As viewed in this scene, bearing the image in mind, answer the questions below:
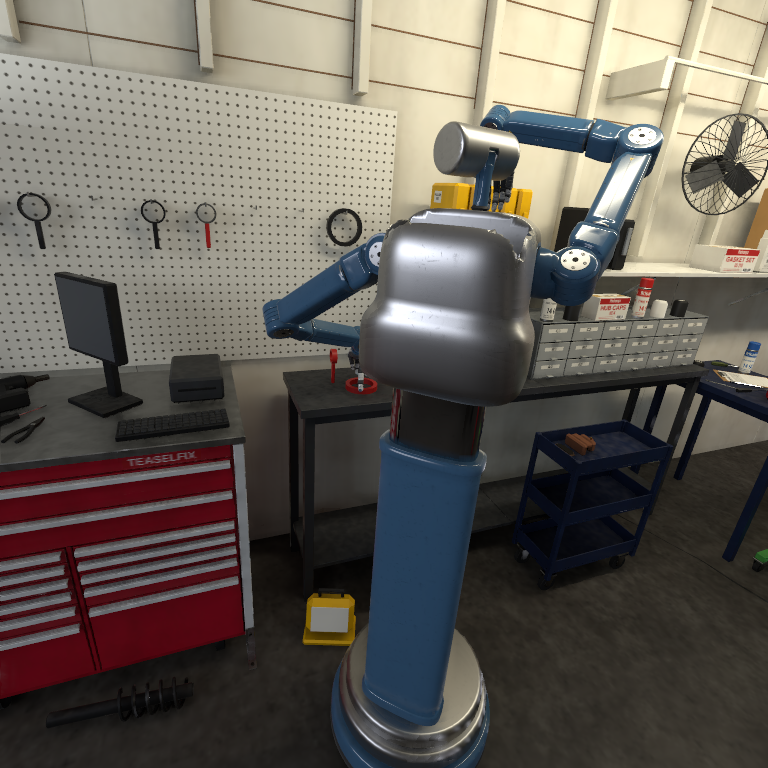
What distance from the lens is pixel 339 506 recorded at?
283.9 cm

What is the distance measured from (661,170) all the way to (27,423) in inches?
131.62

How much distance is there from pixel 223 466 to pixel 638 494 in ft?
7.350

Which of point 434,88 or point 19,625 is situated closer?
point 19,625

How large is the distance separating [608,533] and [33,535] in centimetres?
280.5

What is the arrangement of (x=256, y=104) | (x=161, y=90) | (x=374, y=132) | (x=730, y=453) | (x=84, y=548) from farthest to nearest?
(x=730, y=453), (x=374, y=132), (x=256, y=104), (x=161, y=90), (x=84, y=548)

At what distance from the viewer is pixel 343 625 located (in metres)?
2.088

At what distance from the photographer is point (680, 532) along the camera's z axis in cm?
304.2

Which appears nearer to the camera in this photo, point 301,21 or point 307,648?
point 301,21

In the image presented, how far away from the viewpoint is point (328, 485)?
2748 millimetres

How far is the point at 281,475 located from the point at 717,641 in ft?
7.883

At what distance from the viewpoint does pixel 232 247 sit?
2.034 meters

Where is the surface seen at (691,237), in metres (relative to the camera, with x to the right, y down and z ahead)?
(2.063, -0.983, 3.049)

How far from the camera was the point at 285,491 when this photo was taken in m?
2.653

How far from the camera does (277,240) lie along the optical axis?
6.863 feet

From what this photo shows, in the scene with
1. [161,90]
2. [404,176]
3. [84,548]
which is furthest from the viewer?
[404,176]

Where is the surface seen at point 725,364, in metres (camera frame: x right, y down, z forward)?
(2.383, -0.136, 3.173)

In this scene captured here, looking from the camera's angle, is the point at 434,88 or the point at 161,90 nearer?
the point at 161,90

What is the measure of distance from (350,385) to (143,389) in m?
0.871

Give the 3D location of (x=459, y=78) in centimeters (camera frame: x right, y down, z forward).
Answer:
(35.4, -143.2, 213.1)

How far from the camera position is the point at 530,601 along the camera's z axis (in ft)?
7.953

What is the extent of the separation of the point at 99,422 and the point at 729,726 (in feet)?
9.131

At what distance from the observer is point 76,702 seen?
1.808m
